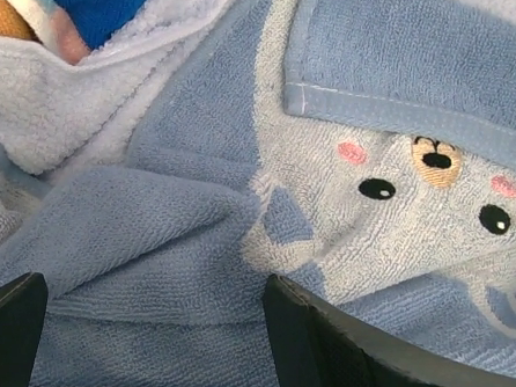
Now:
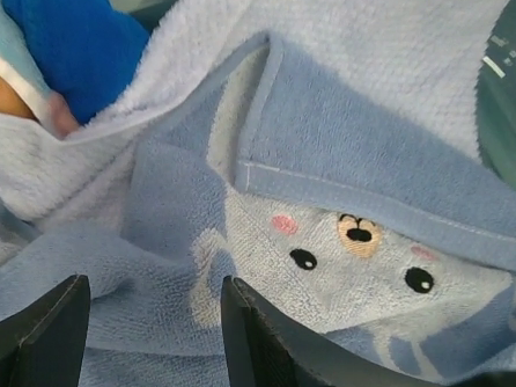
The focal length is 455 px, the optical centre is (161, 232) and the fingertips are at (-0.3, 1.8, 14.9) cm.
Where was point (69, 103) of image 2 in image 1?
[77, 23]
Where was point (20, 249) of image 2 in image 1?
[31, 212]
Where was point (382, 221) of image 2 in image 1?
[463, 145]
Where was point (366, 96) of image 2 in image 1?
out of view
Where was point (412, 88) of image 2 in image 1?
out of view
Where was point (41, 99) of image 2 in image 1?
[43, 14]
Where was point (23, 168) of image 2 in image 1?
[28, 108]
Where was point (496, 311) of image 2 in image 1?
out of view
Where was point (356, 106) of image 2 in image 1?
[432, 8]
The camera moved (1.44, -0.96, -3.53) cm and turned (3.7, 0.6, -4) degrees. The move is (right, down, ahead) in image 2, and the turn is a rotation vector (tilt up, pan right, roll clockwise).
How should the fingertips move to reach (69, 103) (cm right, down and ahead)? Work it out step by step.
Match in image 1: (77, 23)
Lens distortion: small
Without the rotation = (77, 23) rotated by (-3.7, -0.6, 4) degrees = (88, 52)
Shift in y = 52 - 103 = -51 px
Pixels from centre = 52 - 232 = -180 px
Depth = (focal length * move down - pixels from centre * move ahead) / shift = (455 * (-0.96) - (-180) * (-3.53)) / (-51) = (-436.8 - 635.4) / (-51) = -1072.2 / (-51) = 21.0 cm
Right of the camera = (x - centre x) * depth / focal length = (69 - 161) * 21.0 / 455 = -4.2 cm
Down from the camera = (y - centre y) * depth / focal length = (103 - 232) * 21.0 / 455 = -6.0 cm
Offset = (right, down, depth) - fingertips = (-4.2, -6.0, 21.0) - (-0.3, 1.8, 14.9) = (-3.9, -7.8, 6.1) cm
Would closing now pinch that exact spot? no
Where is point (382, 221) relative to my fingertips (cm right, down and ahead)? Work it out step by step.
Match in image 1: (463, 145)
Lens distortion: small
Without the rotation = (463, 145) rotated by (-3.7, -0.6, 4) degrees = (458, 196)
Shift in x = 458 - 382 = 76 px
Pixels from centre = 458 - 161 = 297 px
Depth = (focal length * move right - pixels from centre * move ahead) / shift = (455 * 1.44 - 297 * (-3.53)) / 76 = (655.2 - (-1048.41)) / 76 = 1703.61 / 76 = 22.4 cm
Right of the camera = (x - centre x) * depth / focal length = (382 - 161) * 22.4 / 455 = 10.9 cm
Down from the camera = (y - centre y) * depth / focal length = (221 - 232) * 22.4 / 455 = -0.5 cm
Offset = (right, down, depth) - fingertips = (10.9, -0.5, 22.4) - (-0.3, 1.8, 14.9) = (11.2, -2.3, 7.5) cm
Would closing now pinch that exact spot? no
